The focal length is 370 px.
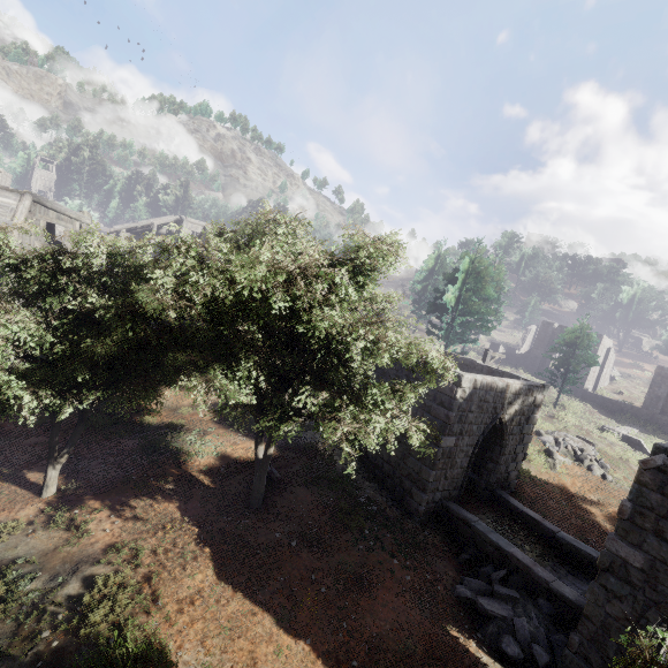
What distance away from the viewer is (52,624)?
6993 millimetres

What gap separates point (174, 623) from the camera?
23.6ft

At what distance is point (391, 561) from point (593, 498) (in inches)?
529

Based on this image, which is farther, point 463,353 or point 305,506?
point 463,353

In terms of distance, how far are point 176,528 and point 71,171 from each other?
303 ft

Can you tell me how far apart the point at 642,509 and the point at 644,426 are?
34.3 meters

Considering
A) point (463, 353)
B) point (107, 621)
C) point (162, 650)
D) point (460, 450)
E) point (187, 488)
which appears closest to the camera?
point (162, 650)

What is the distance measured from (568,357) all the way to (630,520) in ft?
84.9

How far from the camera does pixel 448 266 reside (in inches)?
1781

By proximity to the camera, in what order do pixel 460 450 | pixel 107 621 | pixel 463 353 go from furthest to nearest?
pixel 463 353 > pixel 460 450 > pixel 107 621

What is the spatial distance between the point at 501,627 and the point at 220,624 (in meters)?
6.98

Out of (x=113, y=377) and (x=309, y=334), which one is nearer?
(x=309, y=334)

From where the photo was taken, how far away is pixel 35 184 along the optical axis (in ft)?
229

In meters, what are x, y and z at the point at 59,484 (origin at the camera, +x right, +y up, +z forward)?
(-8.32, -4.56, 11.03)

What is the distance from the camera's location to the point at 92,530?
368 inches

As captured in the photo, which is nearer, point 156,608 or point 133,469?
point 156,608

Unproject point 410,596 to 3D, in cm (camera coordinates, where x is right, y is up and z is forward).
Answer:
(189, -650, 914)

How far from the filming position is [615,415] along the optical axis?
35794 mm

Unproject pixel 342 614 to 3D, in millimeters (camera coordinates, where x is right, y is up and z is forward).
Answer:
(186, -6274, 8232)

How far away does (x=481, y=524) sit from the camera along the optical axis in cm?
1201

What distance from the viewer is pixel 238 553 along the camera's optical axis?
29.5ft

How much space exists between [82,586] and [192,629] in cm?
269

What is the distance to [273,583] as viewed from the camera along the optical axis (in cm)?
849
